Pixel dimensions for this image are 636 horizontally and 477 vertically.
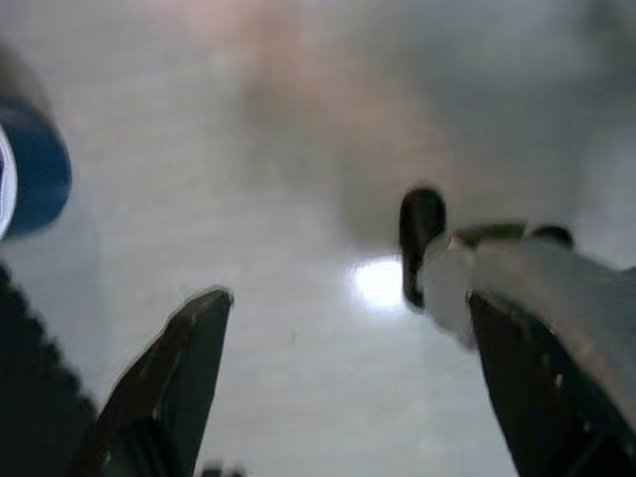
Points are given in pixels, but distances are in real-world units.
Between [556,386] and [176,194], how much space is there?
60.8 cm

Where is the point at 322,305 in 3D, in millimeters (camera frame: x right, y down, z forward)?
(2, 106, 631)

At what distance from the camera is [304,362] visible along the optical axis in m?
0.649

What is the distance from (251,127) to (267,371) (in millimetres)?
381

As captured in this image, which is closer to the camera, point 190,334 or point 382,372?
point 190,334

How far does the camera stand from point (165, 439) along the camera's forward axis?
6.9 centimetres

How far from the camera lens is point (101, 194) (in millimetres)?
622

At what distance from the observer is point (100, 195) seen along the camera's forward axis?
0.623m

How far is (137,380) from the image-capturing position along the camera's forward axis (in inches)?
2.79

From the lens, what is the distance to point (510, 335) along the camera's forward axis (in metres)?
0.089

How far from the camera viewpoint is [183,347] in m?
0.078

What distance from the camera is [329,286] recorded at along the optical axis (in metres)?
0.625

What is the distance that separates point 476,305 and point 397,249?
0.506 meters

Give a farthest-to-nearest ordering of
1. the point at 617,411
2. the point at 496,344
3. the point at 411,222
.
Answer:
the point at 411,222 > the point at 496,344 > the point at 617,411

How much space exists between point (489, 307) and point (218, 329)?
2.67 inches

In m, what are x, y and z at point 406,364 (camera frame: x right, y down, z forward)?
(0.135, 0.201, 0.639)

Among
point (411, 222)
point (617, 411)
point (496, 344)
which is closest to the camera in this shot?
point (617, 411)

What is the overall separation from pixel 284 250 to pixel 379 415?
0.311 meters

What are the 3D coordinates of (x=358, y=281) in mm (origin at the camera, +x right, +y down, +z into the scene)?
(56, 68, 621)

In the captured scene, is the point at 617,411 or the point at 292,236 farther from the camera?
the point at 292,236

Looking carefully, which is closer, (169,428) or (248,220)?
(169,428)

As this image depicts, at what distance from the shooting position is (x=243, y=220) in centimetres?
61.3

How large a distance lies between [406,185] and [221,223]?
283mm
